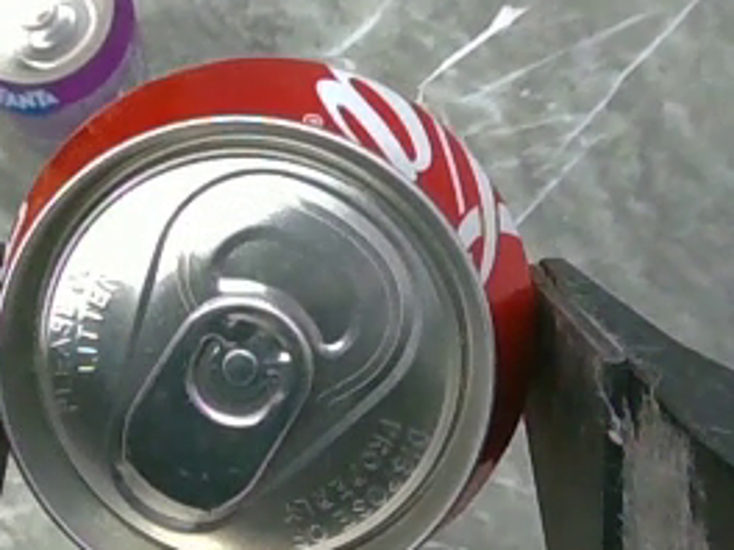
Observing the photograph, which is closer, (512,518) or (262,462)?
(262,462)

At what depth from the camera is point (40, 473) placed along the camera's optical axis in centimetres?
12.1

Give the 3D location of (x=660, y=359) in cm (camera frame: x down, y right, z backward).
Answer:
(0.8, 2.8, -10.6)

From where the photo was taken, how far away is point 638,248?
487mm

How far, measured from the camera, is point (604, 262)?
484 millimetres

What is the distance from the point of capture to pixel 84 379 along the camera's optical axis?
4.67 inches

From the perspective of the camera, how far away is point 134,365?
118 millimetres

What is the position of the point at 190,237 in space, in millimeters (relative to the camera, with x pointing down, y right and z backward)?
(-4, -19, -116)

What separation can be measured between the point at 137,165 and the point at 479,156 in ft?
1.236

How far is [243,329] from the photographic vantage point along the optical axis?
0.117m

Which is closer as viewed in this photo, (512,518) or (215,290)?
(215,290)

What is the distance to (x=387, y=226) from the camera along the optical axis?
116 millimetres

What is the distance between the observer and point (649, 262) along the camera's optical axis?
487 millimetres

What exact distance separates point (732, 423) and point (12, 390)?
73 millimetres

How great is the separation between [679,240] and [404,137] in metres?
0.391

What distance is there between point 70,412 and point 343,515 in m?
0.032

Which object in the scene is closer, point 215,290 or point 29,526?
point 215,290

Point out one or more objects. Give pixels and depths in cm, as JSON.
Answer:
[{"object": "purple Fanta can", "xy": [40, 26], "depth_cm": 34.8}]
